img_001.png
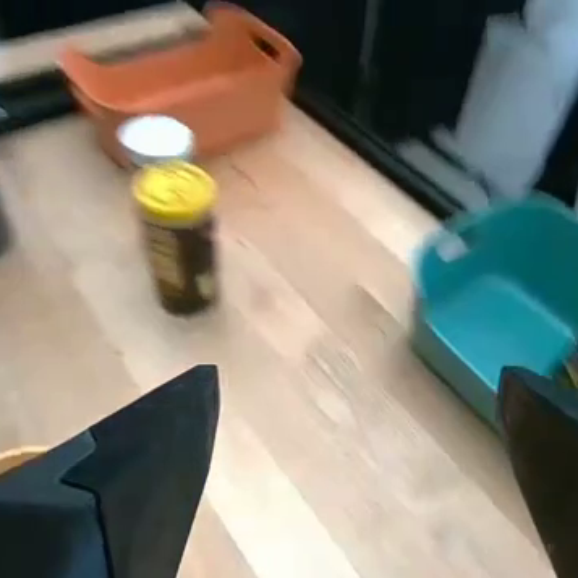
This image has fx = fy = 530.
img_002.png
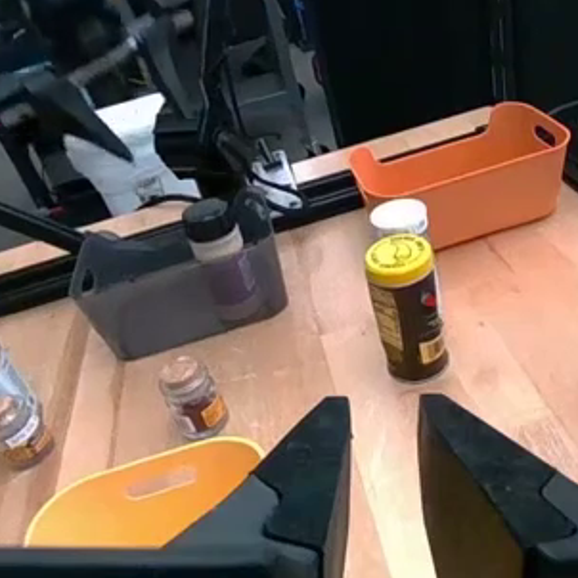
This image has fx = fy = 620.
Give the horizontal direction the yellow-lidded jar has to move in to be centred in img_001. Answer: right
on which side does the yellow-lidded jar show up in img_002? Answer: right
